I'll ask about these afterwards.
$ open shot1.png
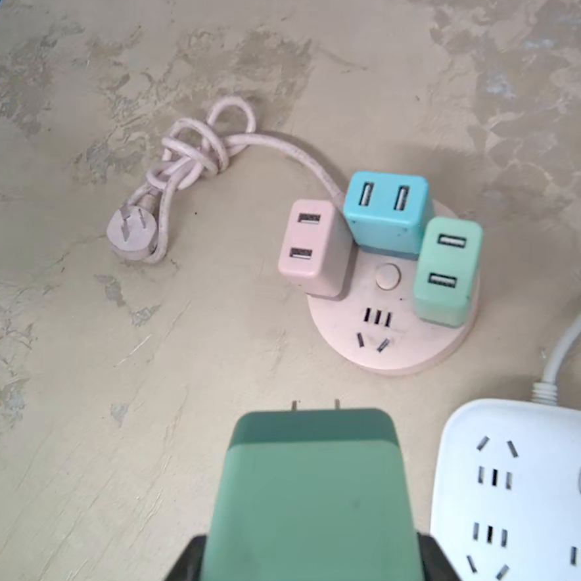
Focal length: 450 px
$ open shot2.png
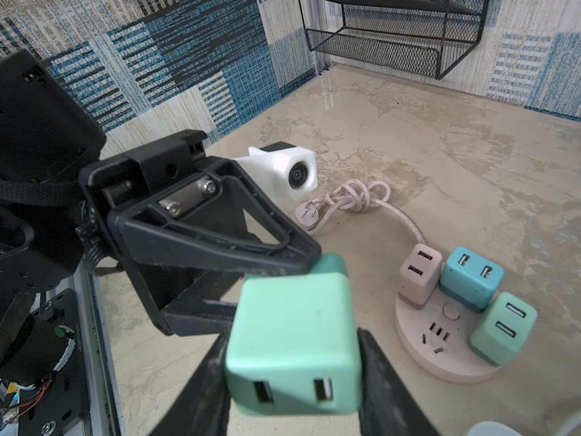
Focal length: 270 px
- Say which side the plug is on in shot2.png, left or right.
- Right.
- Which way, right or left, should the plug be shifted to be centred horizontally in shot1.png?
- Left.
